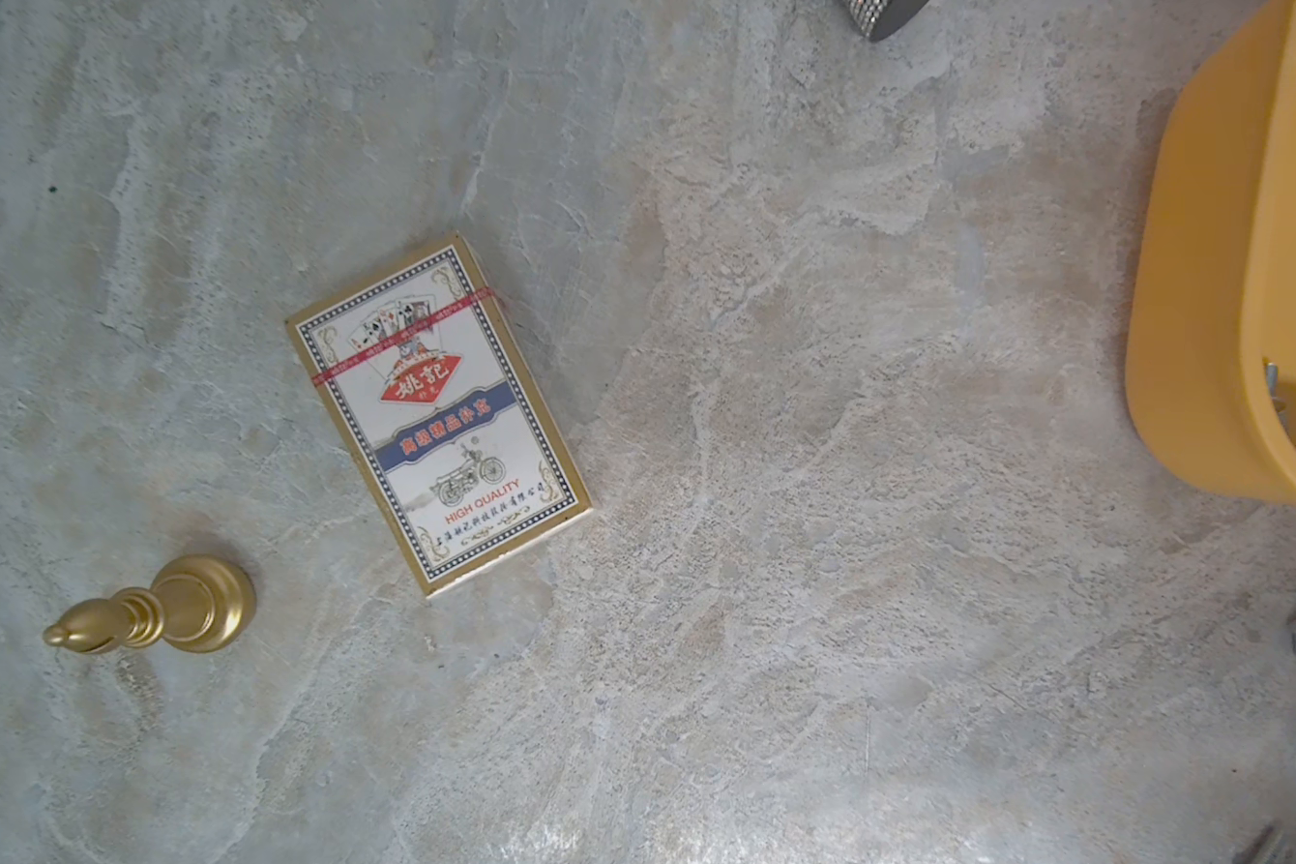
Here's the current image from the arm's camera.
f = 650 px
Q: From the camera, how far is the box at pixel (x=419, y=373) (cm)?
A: 19.2
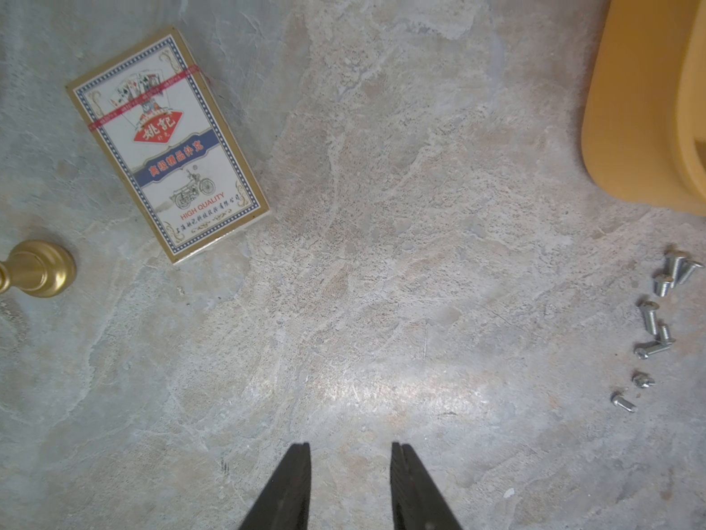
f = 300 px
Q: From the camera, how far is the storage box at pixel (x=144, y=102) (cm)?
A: 14.0
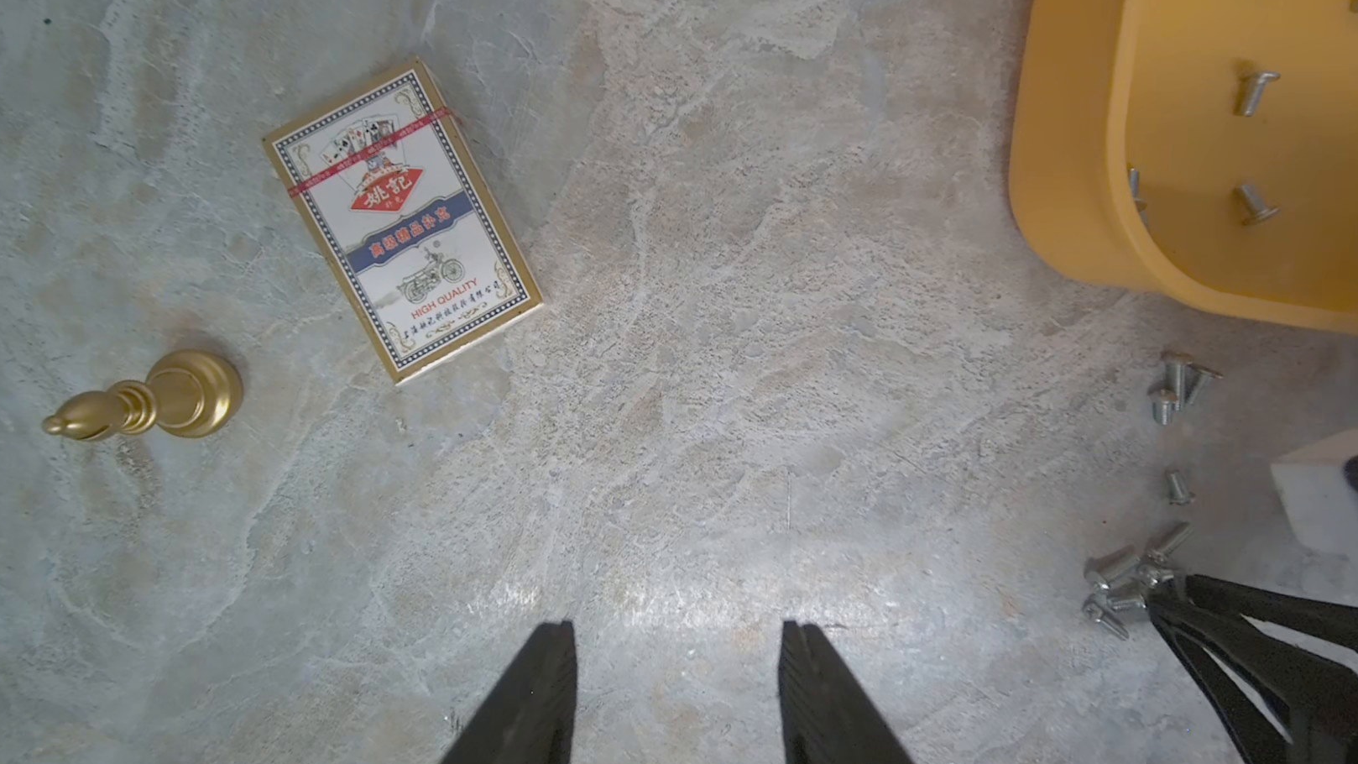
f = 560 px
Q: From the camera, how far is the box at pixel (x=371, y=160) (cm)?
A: 18.6
